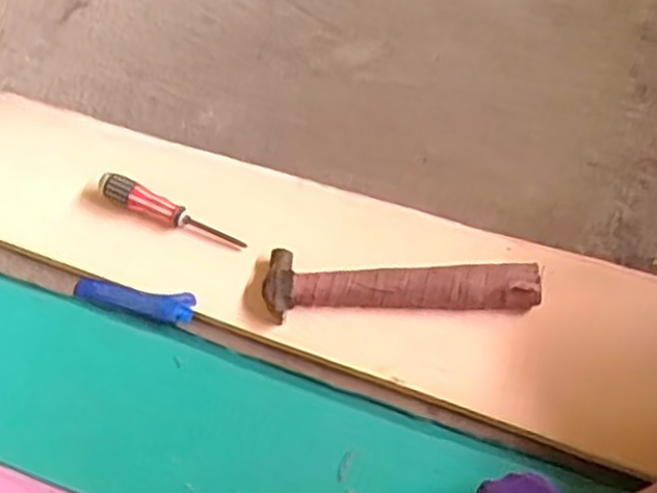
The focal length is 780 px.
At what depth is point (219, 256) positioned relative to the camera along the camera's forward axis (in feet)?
2.594

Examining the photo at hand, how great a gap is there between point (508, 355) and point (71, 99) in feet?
1.919

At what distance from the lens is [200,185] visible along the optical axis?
0.826 meters

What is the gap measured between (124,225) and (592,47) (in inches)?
22.76

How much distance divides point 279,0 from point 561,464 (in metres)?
0.662

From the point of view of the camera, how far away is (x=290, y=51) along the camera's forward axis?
0.962 m

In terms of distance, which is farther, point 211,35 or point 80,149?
point 211,35

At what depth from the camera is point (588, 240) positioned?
77.0 cm

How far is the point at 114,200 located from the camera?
0.819 metres

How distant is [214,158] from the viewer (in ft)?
2.762

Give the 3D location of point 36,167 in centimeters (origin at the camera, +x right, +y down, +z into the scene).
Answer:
(-31.6, -8.5, 85.2)

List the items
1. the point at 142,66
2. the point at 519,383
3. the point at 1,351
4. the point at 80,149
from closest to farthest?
the point at 519,383
the point at 1,351
the point at 80,149
the point at 142,66

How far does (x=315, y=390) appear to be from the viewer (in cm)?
69.4

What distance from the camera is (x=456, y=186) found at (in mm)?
832

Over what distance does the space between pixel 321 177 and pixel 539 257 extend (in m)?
0.245

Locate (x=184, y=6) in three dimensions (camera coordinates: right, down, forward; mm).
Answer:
(-187, -311, 1014)

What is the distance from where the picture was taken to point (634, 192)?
803 millimetres

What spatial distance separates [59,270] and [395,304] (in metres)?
0.339

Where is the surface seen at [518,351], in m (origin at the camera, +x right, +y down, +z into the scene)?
(0.170, 0.093, 0.691)

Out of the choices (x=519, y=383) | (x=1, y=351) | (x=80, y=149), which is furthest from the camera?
(x=80, y=149)

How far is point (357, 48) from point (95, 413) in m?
0.523

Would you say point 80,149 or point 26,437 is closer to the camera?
point 26,437

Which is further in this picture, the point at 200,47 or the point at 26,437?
the point at 200,47
